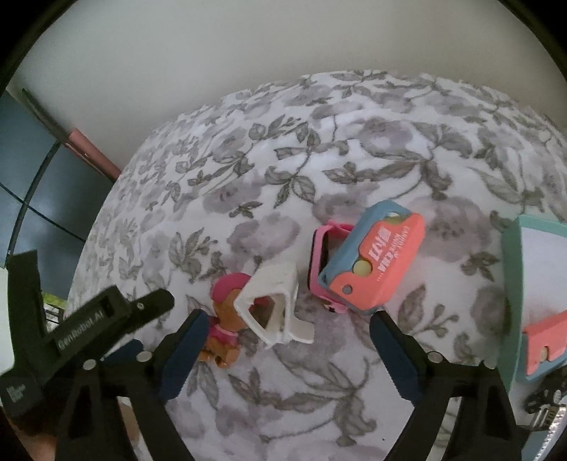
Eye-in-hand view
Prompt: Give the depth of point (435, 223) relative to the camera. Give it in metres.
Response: 0.140 metres, roughly.

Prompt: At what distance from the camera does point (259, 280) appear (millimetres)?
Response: Point (259, 280) sits about 130 millimetres away.

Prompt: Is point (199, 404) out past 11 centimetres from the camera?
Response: yes

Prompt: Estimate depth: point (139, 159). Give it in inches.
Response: About 19.3 inches.

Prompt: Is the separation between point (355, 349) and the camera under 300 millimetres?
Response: yes

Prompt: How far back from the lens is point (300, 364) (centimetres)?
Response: It's about 14.0 centimetres away.

